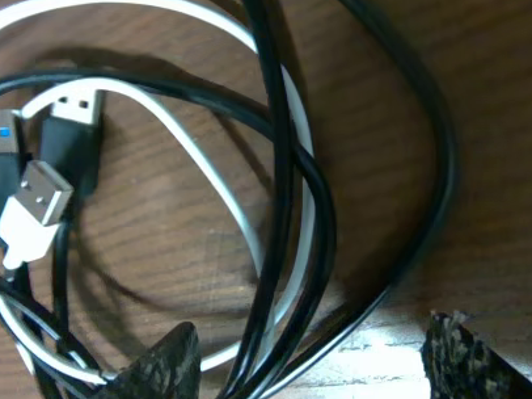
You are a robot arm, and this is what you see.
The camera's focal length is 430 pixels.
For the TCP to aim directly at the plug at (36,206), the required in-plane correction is 69 mm to the left and 27 mm up.
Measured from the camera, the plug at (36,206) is 108 mm away.
